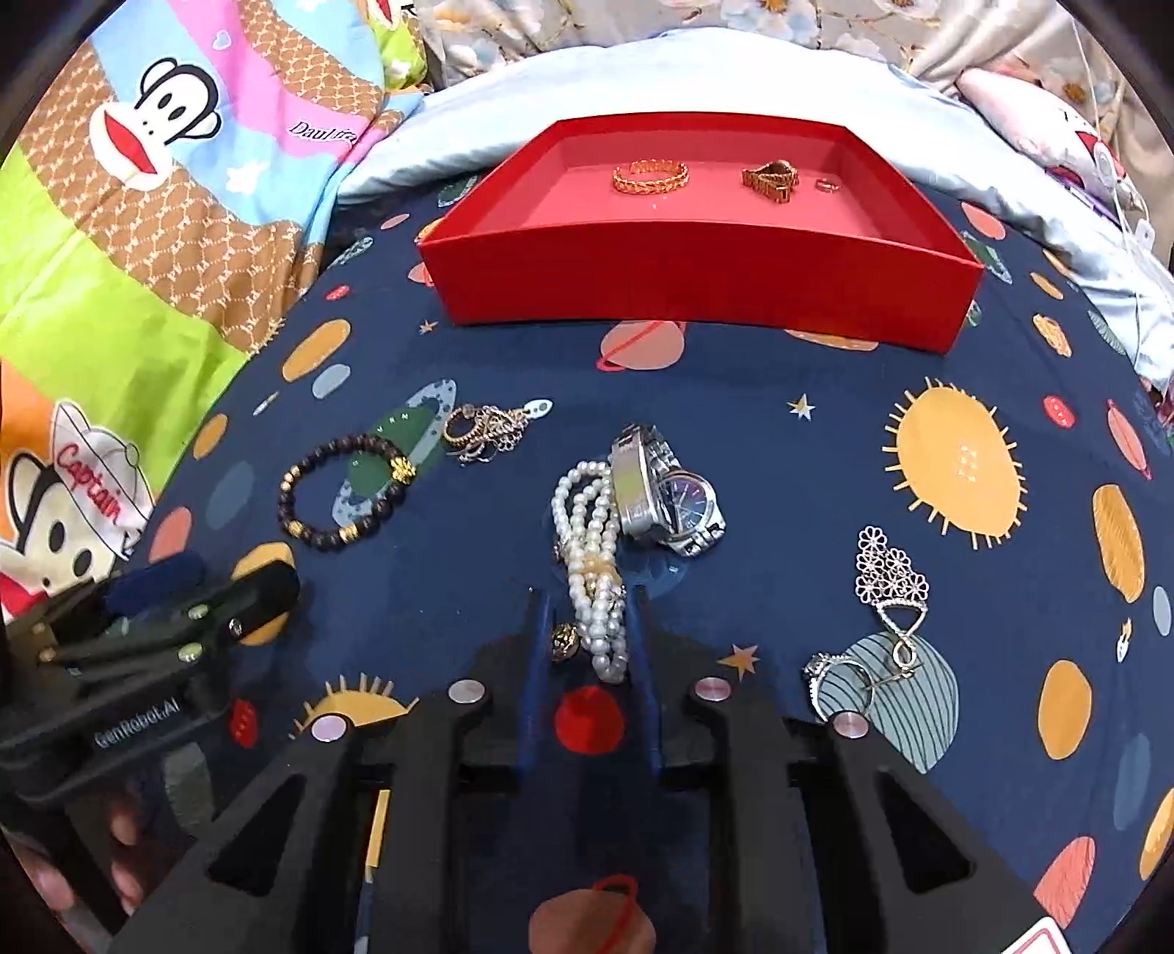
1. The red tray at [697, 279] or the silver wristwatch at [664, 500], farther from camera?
red tray
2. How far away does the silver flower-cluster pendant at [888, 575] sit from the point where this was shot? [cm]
11.6
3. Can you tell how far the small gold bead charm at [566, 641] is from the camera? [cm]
12.4
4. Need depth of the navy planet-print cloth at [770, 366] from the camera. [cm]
16.4
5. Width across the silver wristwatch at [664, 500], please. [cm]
4.0
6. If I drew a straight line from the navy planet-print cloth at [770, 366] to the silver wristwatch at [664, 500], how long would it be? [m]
0.080
